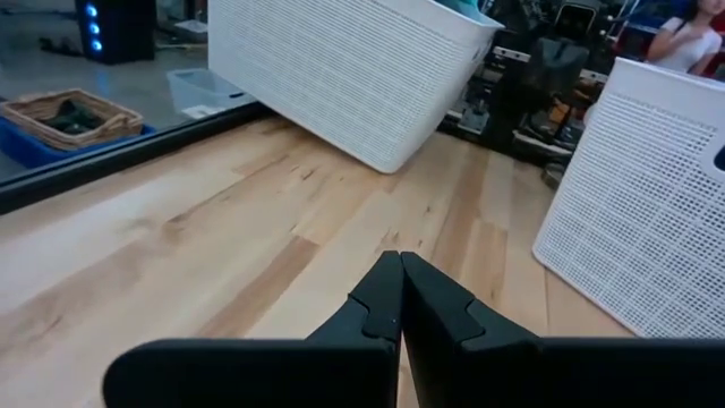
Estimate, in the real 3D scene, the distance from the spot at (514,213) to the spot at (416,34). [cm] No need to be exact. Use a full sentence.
The actual distance between the spot at (514,213) and the spot at (416,34) is close to 28 centimetres.
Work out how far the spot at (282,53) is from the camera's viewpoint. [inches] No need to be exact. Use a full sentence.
The distance between the lens and the spot at (282,53) is 20 inches.
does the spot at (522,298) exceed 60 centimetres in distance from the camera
nope
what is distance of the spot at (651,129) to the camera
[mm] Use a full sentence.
In camera coordinates, the spot at (651,129) has a depth of 319 millimetres.
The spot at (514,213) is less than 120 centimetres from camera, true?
yep
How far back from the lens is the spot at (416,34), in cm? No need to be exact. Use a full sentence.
From where the picture was taken, the spot at (416,34) is about 40 centimetres away.
